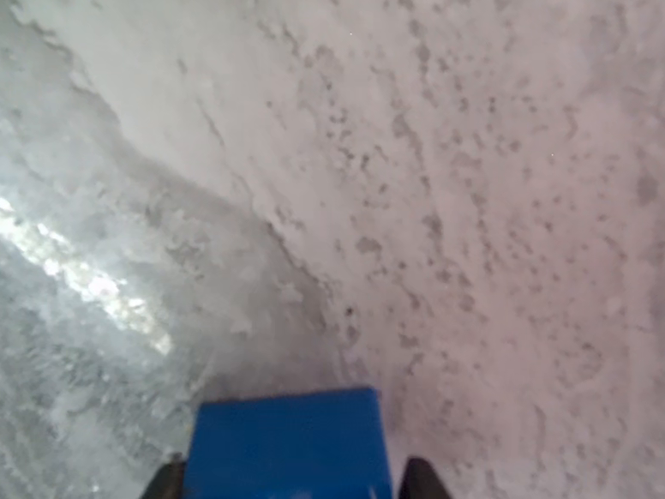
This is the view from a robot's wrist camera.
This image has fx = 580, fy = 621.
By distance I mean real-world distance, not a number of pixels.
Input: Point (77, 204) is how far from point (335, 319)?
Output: 4.5 cm
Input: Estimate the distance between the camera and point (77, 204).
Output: 8.8 cm
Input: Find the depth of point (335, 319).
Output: 10.0 cm
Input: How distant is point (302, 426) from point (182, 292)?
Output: 2.8 cm
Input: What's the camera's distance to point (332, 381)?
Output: 10.5 cm
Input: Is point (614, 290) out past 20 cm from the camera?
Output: Nope
